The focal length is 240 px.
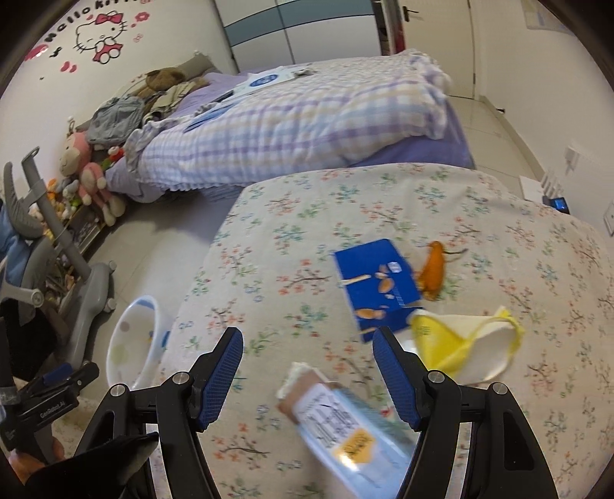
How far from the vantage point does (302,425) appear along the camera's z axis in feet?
0.485

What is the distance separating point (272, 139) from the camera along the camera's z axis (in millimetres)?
458

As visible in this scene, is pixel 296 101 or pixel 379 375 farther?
pixel 296 101

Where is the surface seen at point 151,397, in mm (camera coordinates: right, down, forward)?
(-58, 47, 63)

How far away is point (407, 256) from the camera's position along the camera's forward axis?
261mm

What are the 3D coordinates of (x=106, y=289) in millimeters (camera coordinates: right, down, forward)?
(-900, 88, 764)

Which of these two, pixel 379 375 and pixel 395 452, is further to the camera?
pixel 379 375

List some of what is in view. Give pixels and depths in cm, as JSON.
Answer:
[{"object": "light blue carton", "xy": [345, 430], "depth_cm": 13.2}, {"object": "dark blue box", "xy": [376, 284], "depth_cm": 22.9}, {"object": "orange scrap", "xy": [432, 271], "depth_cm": 22.2}, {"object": "checked purple quilt", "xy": [307, 119], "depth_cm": 40.3}, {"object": "table", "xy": [307, 215], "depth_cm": 33.6}, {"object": "yellow-and-white wrapper", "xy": [468, 346], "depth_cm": 12.4}]

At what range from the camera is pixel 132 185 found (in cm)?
91.0

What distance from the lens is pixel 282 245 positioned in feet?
1.029

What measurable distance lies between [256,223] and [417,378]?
33.0 centimetres

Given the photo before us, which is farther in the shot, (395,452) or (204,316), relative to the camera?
(204,316)

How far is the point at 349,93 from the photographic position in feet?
1.204

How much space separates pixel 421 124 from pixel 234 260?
36.3 cm

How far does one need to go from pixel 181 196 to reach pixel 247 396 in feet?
4.207

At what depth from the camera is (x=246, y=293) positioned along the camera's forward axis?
0.922 feet

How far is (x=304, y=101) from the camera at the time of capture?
41.0cm

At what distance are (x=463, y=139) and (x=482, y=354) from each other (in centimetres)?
40.8
